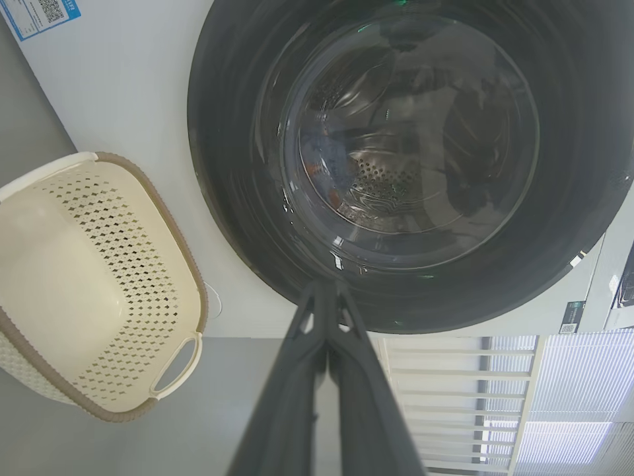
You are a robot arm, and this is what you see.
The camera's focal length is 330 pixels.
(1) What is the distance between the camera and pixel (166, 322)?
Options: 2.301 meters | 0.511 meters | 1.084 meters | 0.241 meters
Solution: 0.511 meters
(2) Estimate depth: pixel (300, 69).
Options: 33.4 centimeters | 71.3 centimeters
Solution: 33.4 centimeters
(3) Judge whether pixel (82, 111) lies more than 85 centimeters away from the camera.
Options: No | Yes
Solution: No
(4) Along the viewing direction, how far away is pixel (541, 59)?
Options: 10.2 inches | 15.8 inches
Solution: 10.2 inches
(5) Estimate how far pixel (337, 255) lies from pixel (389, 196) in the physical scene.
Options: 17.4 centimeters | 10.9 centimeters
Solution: 10.9 centimeters
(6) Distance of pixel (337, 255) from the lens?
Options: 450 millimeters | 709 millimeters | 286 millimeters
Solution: 450 millimeters
